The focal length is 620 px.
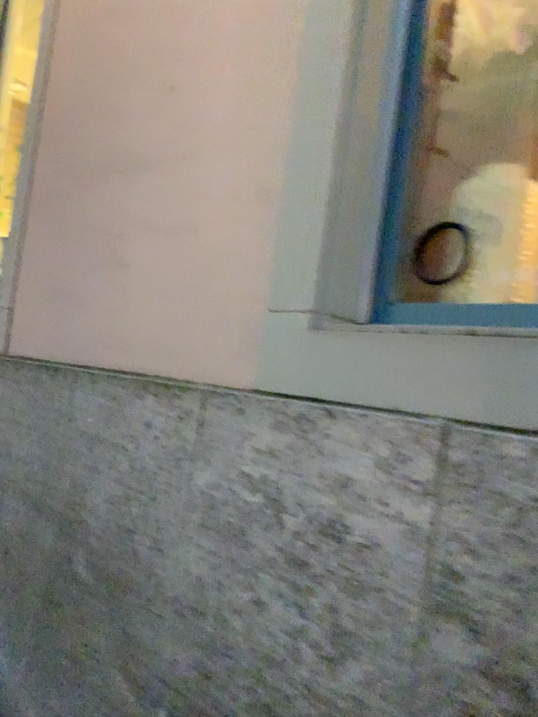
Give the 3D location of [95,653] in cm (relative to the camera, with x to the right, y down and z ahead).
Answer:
(-43, 74, 156)

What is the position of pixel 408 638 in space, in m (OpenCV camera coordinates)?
(0.22, 0.44, 0.98)

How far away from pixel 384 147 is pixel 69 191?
3.89 ft

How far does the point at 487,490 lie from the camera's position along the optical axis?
3.04 feet

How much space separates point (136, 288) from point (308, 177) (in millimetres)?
633

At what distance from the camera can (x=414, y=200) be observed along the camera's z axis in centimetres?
135

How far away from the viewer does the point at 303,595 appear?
3.73 feet

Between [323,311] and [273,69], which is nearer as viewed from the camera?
[323,311]

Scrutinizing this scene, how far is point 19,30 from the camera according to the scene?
122 inches

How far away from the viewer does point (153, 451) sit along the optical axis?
1.51m

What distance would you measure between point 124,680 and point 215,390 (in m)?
0.72

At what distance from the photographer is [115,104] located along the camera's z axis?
1926 millimetres

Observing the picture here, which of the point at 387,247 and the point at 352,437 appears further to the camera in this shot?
the point at 387,247

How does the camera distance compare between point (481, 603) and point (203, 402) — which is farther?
point (203, 402)

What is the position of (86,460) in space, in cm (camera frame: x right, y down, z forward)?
(-51, 28, 172)

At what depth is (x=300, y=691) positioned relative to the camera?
112 cm

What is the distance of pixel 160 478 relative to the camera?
1482 millimetres

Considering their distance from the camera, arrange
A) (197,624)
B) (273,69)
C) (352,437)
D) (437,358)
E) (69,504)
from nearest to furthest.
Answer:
1. (437,358)
2. (352,437)
3. (197,624)
4. (273,69)
5. (69,504)

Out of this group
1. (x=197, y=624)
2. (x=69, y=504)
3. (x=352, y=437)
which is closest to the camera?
(x=352, y=437)

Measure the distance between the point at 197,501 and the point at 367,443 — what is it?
1.54ft

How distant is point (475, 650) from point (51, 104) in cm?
221

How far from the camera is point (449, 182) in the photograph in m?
1.35

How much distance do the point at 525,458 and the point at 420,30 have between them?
3.27ft
